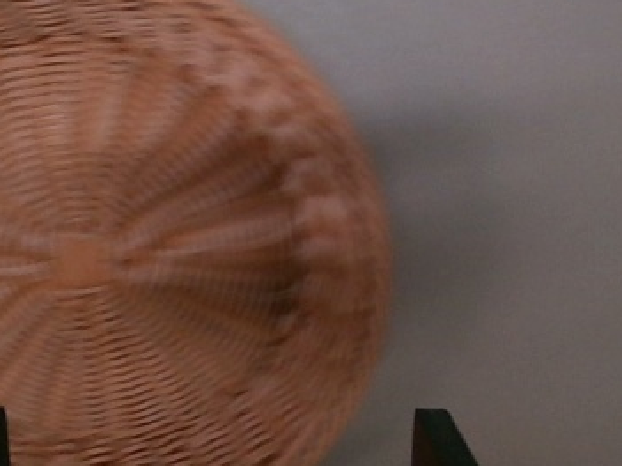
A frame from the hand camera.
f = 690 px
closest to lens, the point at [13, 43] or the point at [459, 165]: point at [13, 43]
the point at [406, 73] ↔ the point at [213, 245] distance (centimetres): 13.0
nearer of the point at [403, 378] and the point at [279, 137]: point at [279, 137]
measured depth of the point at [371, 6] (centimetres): 33.2
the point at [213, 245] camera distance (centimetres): 34.9
